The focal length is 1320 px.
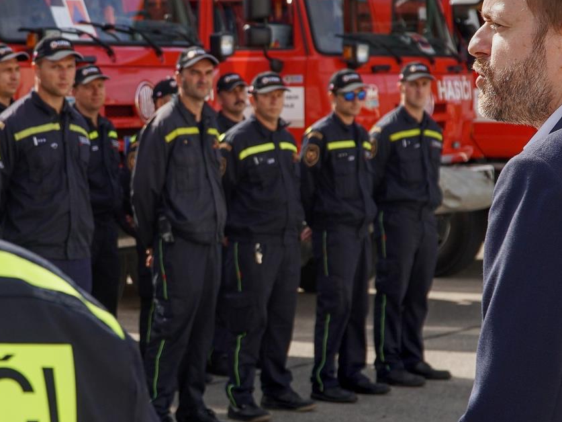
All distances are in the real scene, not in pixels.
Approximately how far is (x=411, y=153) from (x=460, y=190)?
2708 millimetres

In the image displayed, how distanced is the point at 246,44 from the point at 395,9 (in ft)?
5.55

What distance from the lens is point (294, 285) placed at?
300 inches

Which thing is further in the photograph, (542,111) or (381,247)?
(381,247)

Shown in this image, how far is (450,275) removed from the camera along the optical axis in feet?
40.7

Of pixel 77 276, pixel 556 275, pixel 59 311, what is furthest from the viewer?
pixel 77 276

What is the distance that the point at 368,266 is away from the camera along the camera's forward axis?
26.5ft

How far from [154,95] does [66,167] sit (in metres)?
2.29

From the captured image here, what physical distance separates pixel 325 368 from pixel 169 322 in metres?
1.33

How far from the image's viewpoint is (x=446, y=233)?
39.1 ft

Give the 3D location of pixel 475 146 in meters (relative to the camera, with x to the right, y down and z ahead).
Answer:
(1.84, -0.61, 12.71)

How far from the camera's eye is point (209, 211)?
689 centimetres

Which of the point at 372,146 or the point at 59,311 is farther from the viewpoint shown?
the point at 372,146

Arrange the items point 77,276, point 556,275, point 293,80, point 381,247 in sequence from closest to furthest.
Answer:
point 556,275 < point 77,276 < point 381,247 < point 293,80

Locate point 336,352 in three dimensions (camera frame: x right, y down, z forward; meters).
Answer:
(0.32, 0.83, 7.81)

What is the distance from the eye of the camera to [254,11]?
10326 mm

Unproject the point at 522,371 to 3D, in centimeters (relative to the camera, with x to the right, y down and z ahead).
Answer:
(36, 24, 202)

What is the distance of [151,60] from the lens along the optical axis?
9343 mm

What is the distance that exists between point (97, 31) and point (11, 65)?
5.39ft

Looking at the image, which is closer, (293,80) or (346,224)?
(346,224)

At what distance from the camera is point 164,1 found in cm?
976

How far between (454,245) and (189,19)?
3.62m

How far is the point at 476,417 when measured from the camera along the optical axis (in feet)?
6.80
